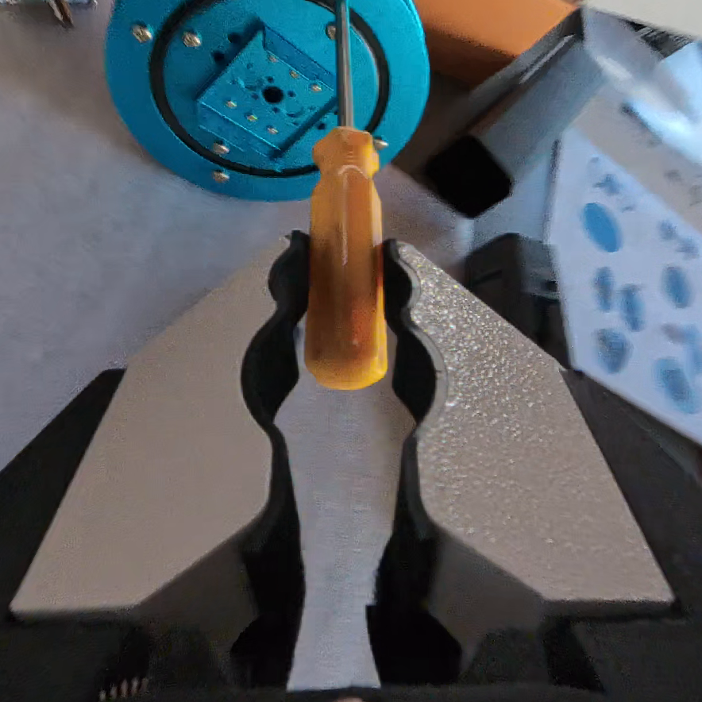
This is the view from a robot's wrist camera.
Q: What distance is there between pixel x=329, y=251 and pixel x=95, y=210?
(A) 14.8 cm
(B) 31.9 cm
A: A
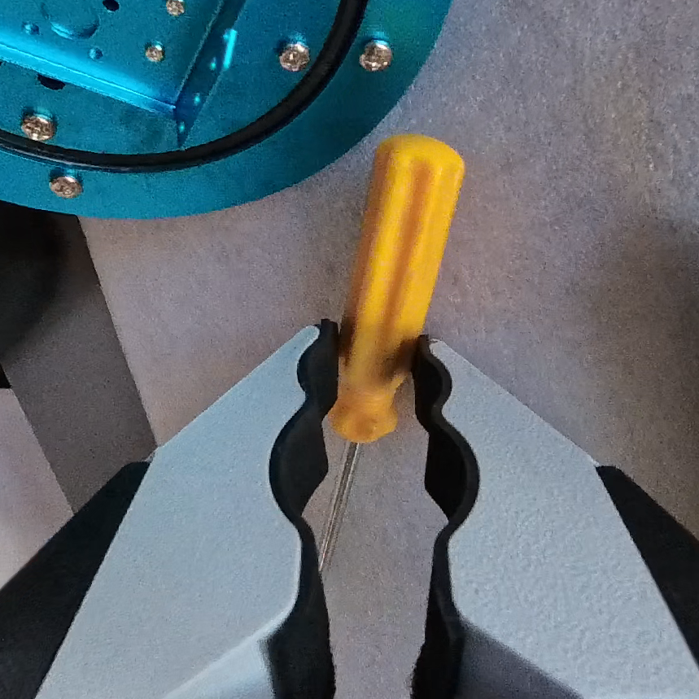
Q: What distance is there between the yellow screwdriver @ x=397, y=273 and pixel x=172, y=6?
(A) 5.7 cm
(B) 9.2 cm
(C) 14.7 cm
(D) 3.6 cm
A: A
